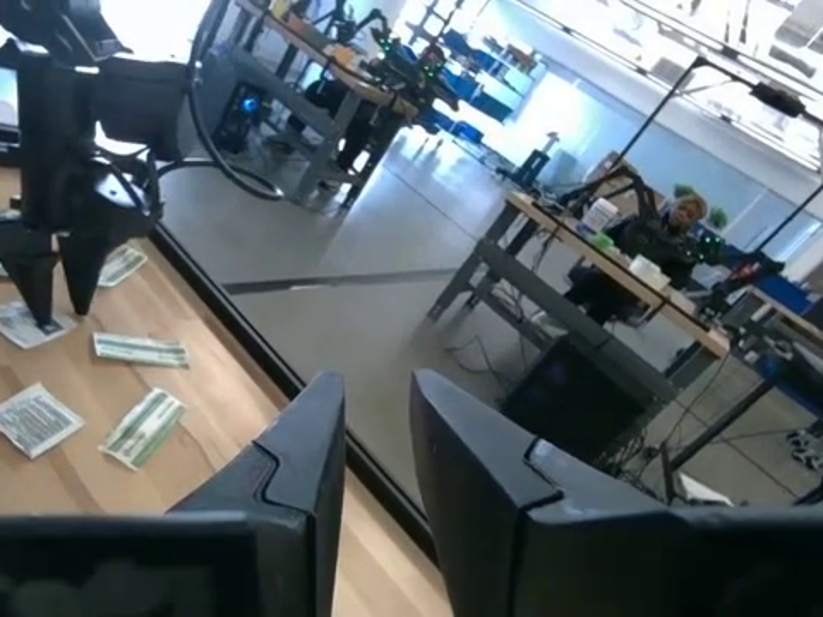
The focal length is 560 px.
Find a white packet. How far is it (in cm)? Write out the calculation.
Position in the image: (33, 417)
Opposite edges: (12, 441), (50, 395)
Size in the image = sqrt((50 - 12)^2 + (441 - 395)^2) = 60 px
Actual size: about 4.5 cm
Depth = focal length * actual size / size in the image = 560 * 4.5 / 60 = 42.0 cm
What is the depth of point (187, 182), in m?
3.03
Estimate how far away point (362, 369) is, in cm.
245.0
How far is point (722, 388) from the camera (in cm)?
324.8
